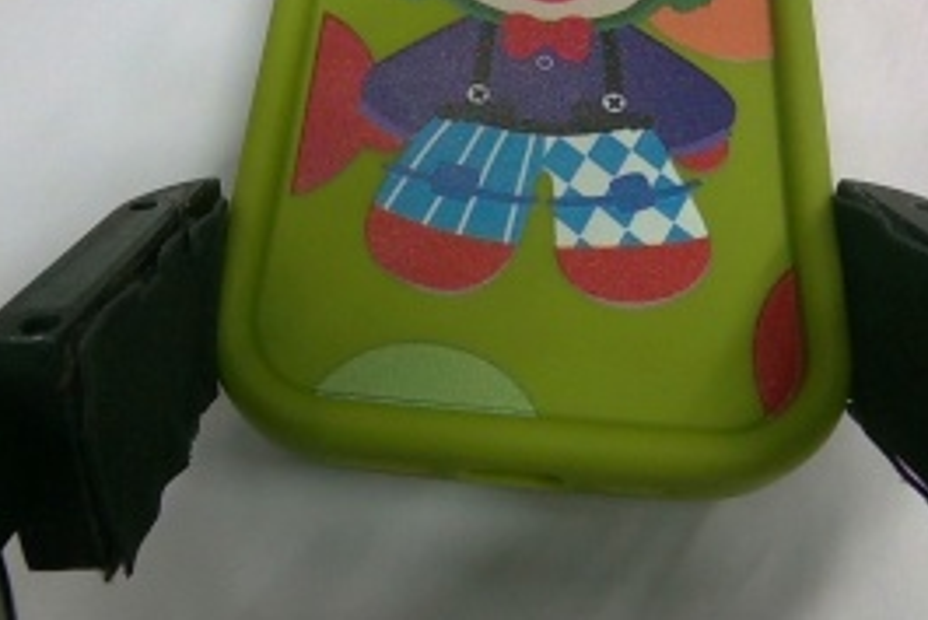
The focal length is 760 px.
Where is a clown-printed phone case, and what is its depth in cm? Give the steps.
Position in the image: (530, 295)
Opposite edges: (250, 136), (821, 136)
Span in pixels = 821 - 250 = 571 px
Physical span ≈ 6.9 cm
Depth = focal length * physical span / span in pixels = 760 * 6.9 / 571 = 9.2 cm
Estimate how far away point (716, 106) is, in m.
0.094
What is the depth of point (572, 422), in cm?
8.1
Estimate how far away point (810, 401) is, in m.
0.081
